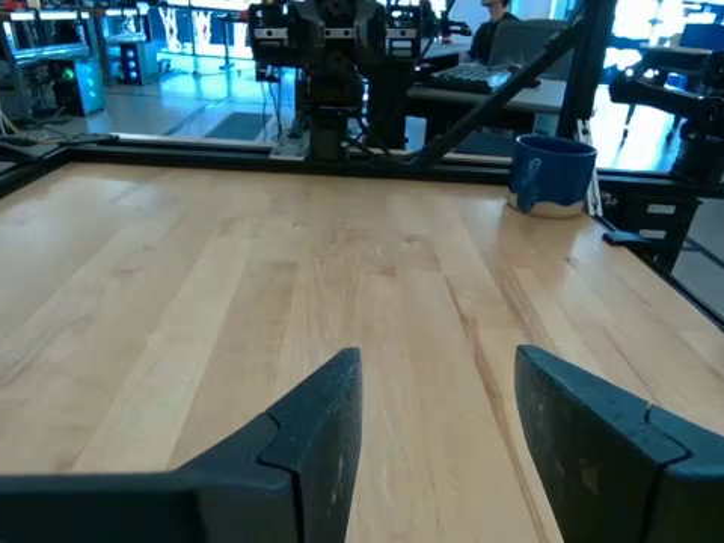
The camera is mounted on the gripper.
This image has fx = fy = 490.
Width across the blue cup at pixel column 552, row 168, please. Close to 9.5 centimetres.
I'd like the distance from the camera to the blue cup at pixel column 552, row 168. Around 59.8 centimetres.
